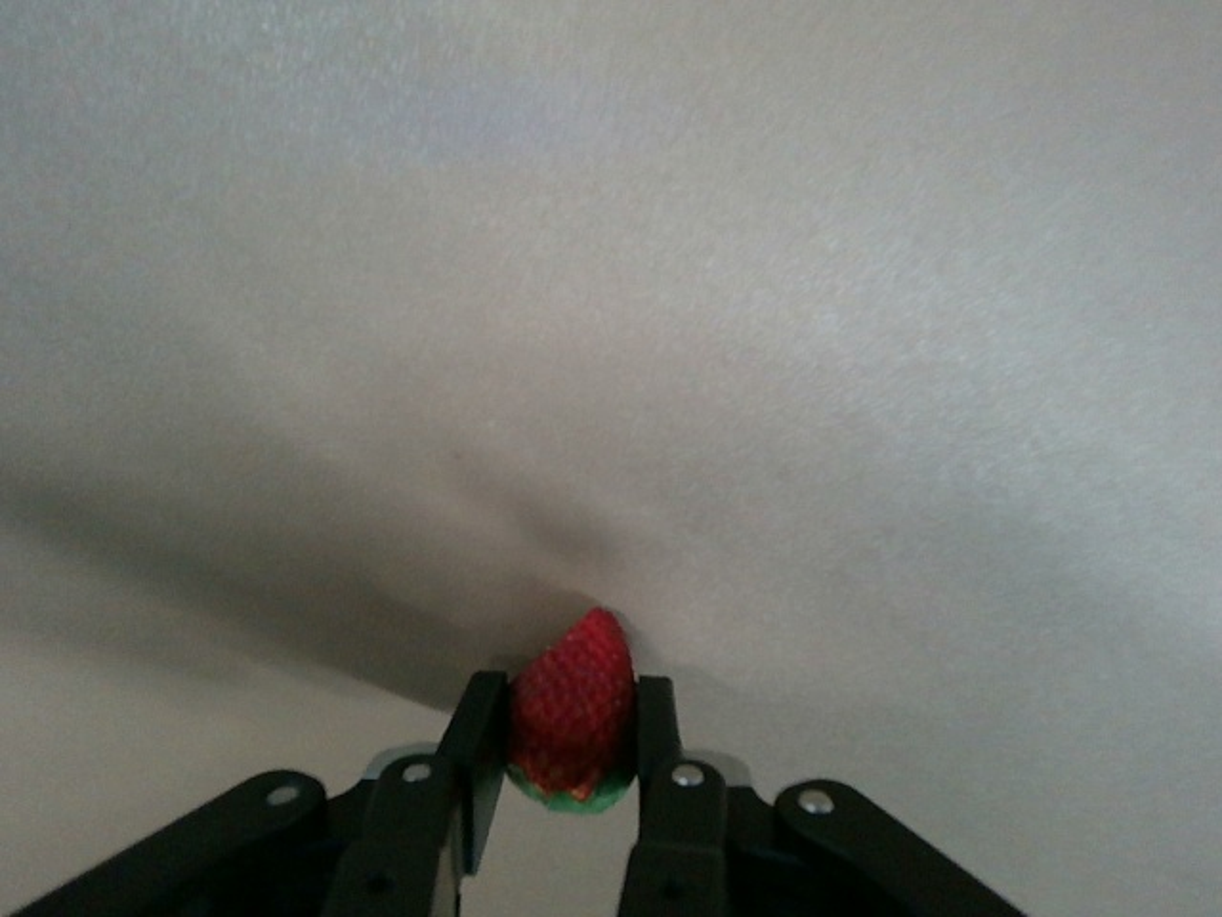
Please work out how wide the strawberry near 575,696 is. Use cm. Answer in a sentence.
The width across the strawberry near 575,696 works out to 2.5 cm.
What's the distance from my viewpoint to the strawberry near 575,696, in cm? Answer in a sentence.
In camera coordinates, the strawberry near 575,696 has a depth of 14.8 cm.
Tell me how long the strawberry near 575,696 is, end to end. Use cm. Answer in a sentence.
A ruler laid along the strawberry near 575,696 would read about 3.6 cm.
